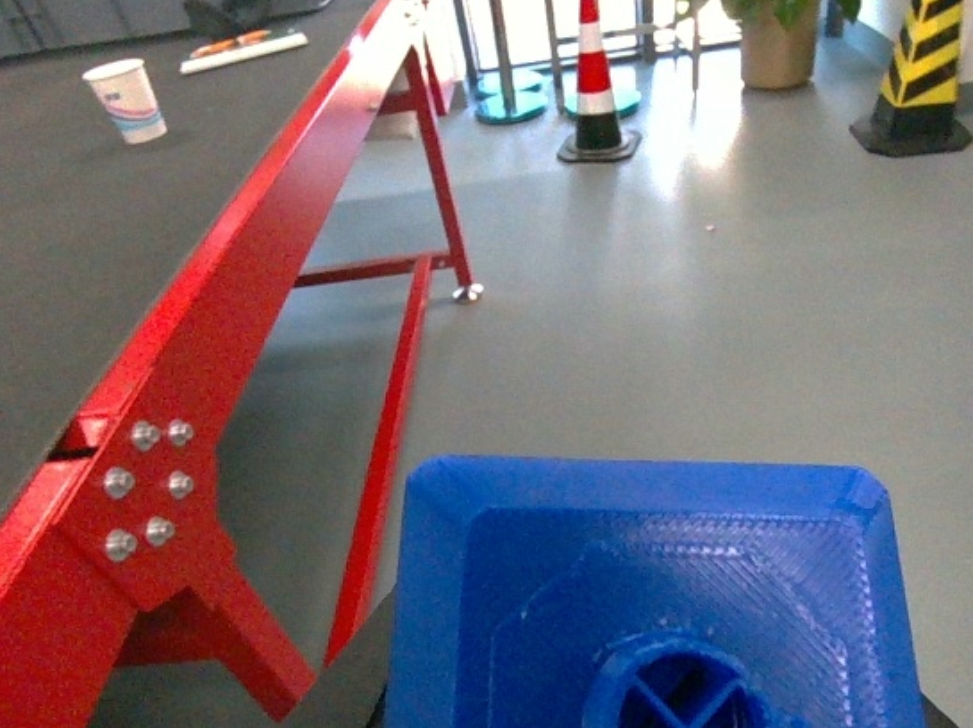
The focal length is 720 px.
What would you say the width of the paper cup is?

2.5 inches

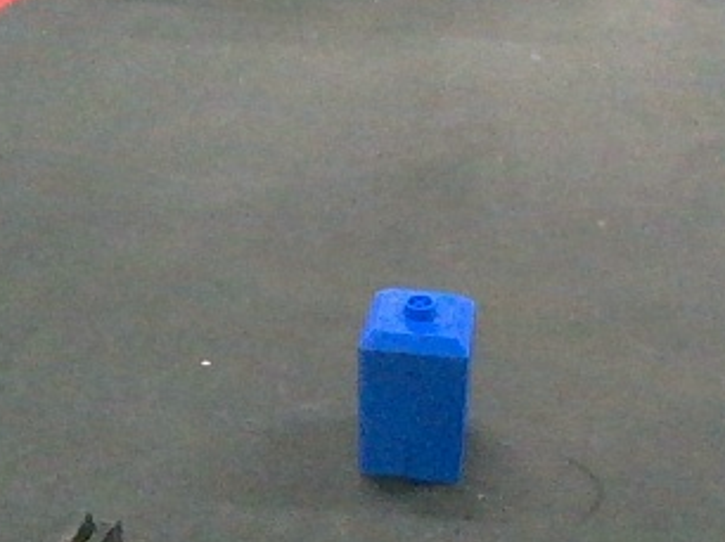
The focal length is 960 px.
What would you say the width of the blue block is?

1.8 inches

